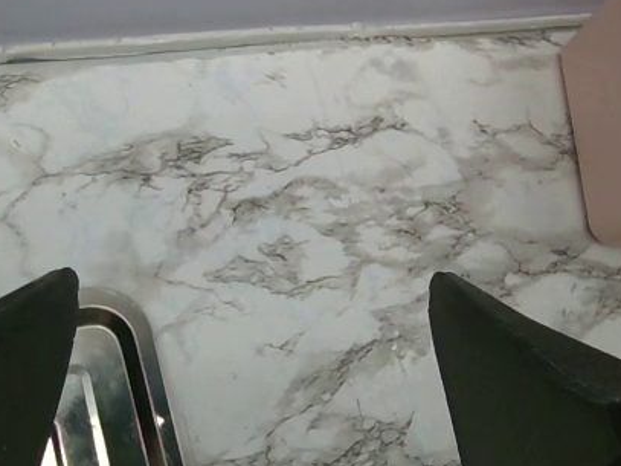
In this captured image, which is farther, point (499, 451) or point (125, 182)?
point (125, 182)

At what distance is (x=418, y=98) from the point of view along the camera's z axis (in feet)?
1.60

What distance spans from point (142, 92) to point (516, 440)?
380 millimetres

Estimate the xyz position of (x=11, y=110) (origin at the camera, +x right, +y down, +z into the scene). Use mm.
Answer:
(-201, -82, 388)

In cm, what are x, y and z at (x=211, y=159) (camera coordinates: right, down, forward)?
(-7.0, -5.2, 41.8)

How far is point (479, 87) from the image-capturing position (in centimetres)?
51.0

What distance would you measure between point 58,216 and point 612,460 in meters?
0.36

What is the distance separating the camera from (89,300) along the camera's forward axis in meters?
0.35

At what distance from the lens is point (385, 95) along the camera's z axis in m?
0.48

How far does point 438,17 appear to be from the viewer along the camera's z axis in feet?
1.71

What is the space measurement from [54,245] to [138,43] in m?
0.16

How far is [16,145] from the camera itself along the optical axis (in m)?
0.38

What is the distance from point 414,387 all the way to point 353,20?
0.29 m

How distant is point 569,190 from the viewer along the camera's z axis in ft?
1.65

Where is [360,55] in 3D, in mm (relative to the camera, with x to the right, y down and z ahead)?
(41, -144, 485)

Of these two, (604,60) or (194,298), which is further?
(604,60)

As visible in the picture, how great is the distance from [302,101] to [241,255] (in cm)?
13.3

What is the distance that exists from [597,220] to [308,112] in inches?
9.57

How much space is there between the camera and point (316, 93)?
46.1 cm

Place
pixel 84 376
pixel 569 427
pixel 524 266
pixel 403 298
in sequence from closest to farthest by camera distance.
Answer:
pixel 569 427, pixel 84 376, pixel 403 298, pixel 524 266

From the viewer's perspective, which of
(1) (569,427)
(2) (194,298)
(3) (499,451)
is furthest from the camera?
(2) (194,298)

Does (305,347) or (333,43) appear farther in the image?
(333,43)

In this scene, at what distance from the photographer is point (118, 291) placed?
371 mm
